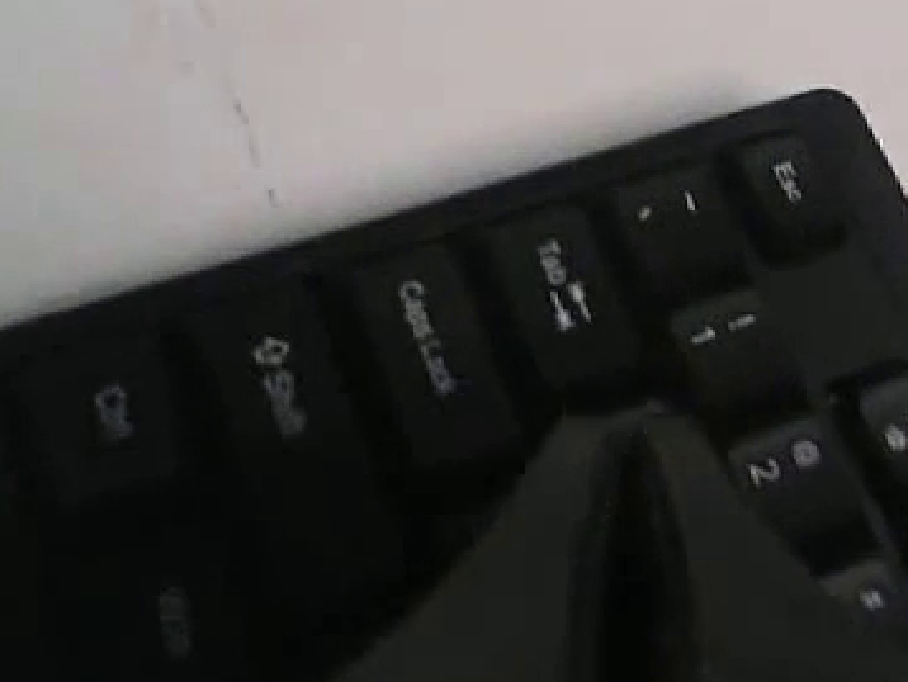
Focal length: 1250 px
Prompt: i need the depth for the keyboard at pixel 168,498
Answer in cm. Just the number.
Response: 14.4

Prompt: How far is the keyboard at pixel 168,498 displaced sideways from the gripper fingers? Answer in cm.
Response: left 5.1

